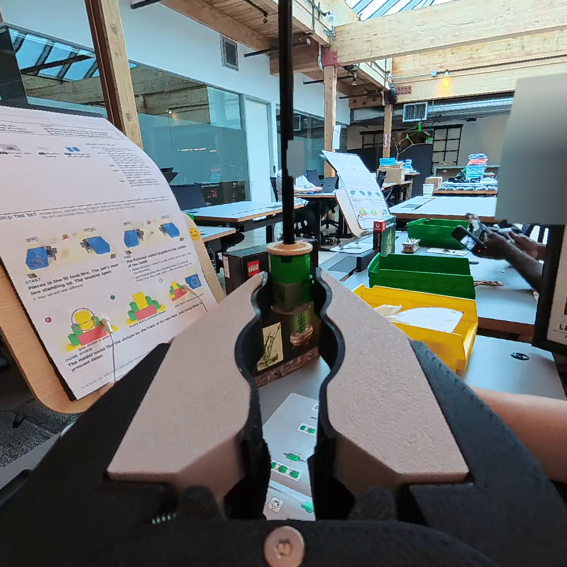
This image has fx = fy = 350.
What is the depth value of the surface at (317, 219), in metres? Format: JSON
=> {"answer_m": 4.920}
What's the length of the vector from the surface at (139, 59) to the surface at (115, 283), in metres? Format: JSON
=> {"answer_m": 5.251}
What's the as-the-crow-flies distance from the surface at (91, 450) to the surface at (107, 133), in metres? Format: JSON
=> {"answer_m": 0.675}
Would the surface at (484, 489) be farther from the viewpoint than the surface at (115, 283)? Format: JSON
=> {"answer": false}
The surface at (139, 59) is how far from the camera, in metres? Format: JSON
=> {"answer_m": 4.677}
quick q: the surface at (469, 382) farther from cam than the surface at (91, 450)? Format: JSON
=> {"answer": true}
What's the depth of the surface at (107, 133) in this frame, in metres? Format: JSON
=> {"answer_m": 0.622}
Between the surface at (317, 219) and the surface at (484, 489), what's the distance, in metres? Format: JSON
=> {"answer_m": 4.964}
